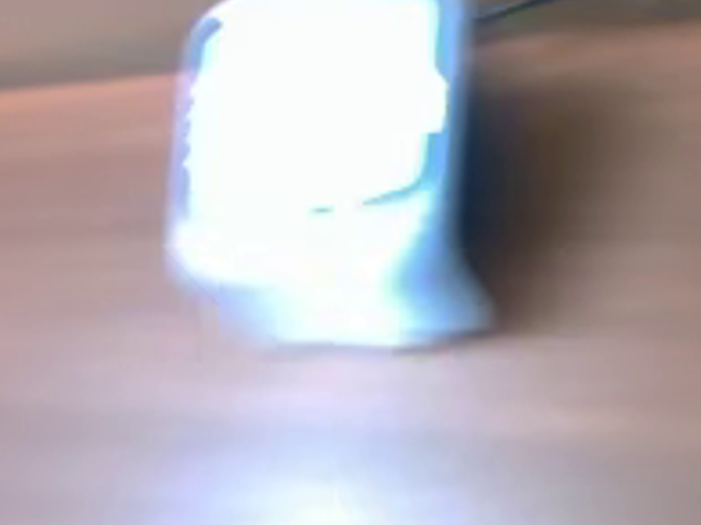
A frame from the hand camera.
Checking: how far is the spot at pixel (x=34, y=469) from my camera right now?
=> 21.3 in
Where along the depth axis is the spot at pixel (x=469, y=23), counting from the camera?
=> 20.3 in
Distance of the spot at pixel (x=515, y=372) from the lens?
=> 16.8 in
